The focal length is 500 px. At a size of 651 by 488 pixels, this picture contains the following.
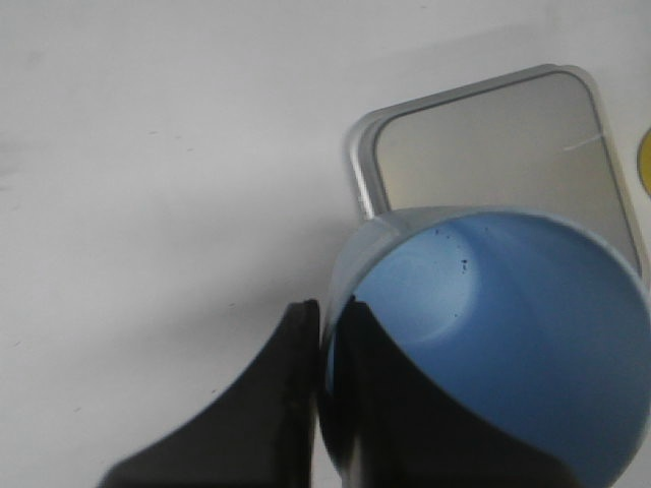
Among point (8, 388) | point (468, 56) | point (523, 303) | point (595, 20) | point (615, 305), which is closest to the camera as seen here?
point (615, 305)

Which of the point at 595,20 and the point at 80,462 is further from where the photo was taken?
the point at 595,20

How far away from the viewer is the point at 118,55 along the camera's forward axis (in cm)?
27.0

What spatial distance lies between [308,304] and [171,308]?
0.549 ft

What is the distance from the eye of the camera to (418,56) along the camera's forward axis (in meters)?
0.31

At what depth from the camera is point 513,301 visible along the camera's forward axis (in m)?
0.17

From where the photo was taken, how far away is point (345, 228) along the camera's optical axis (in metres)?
0.29

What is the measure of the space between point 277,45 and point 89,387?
21.1cm

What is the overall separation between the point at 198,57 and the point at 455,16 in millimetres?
160

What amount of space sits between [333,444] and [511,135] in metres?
0.22

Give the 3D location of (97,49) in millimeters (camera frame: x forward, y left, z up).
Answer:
(268, 122, 92)

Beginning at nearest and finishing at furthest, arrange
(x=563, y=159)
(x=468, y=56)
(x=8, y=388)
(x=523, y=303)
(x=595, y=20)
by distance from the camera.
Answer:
(x=523, y=303), (x=8, y=388), (x=563, y=159), (x=468, y=56), (x=595, y=20)

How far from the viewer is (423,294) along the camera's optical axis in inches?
7.49

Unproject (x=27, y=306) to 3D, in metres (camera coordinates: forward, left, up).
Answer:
(0.252, 0.150, -0.043)

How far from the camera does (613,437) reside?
0.420 feet

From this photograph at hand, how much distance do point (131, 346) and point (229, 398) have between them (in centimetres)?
20.7

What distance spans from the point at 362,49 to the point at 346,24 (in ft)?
0.06

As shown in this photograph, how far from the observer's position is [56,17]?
0.26 m

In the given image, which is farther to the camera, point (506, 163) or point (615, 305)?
point (506, 163)

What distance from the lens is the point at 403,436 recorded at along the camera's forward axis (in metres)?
0.07

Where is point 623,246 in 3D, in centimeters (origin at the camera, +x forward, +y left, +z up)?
(28.0, -16.5, -1.4)

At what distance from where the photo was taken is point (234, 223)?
0.908ft
